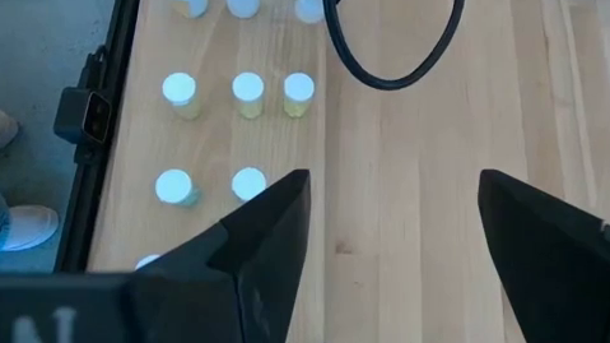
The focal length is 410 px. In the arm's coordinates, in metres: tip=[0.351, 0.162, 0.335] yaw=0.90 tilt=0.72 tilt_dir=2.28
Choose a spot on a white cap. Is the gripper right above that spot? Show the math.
White cap: pixel (247, 180)
Spot straight below the gripper: (305, 250)
Error right in the image ≈ -0.056 m
Error up in the image ≈ 0.049 m
Image right, in the arm's axes = (cos(yaw), sin(yaw)) = (cos(0.90), sin(0.90)) = (0.622, 0.783)
Image up, in the arm's axes = (-sin(yaw), cos(yaw)) = (-0.783, 0.622)
Move = error right × image right + error up × image up = -0.056 × (0.622, 0.783) + 0.049 × (-0.783, 0.622) = (-0.073, -0.013) m
Goal = tip + move = (0.351, 0.162) + (-0.073, -0.013) = (0.278, 0.149) m
Length of the move = √((-0.073)² + (-0.013)²) = 0.074 m
Lined up (within 0.02 m)? 0.074 ≥ 0.02, so no
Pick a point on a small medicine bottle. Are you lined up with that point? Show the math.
Small medicine bottle: pixel (180, 84)
Spot straight below the gripper: (305, 250)
Error right in the image ≈ -0.118 m
Error up in the image ≈ 0.127 m
Image right, in the arm's axes = (cos(yaw), sin(yaw)) = (cos(0.90), sin(0.90)) = (0.622, 0.783)
Image up, in the arm's axes = (-sin(yaw), cos(yaw)) = (-0.783, 0.622)
Move = error right × image right + error up × image up = -0.118 × (0.622, 0.783) + 0.127 × (-0.783, 0.622) = (-0.173, -0.013) m
Goal = tip + move = (0.351, 0.162) + (-0.173, -0.013) = (0.178, 0.149) m
Length of the move = √((-0.173)² + (-0.013)²) = 0.173 m
Lined up (within 0.02 m)? 0.173 ≥ 0.02, so no
